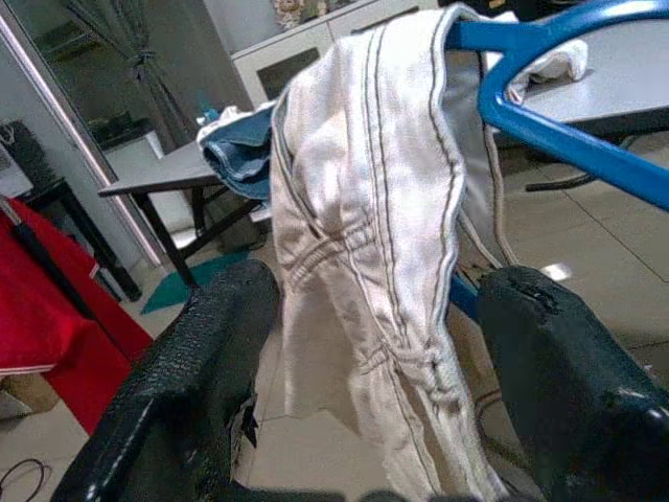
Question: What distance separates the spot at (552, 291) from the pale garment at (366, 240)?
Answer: approx. 2.7 inches

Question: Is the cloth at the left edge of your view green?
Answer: No, it's red

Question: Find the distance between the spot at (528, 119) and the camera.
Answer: approx. 4.5 inches

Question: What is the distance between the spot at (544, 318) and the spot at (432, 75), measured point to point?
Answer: approx. 3.3 inches

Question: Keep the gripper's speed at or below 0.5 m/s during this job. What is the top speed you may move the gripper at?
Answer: 0.5 m/s

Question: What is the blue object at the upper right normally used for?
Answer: Hanging clothes

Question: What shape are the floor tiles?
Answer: Square or rectangular

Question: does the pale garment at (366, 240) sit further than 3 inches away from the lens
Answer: yes

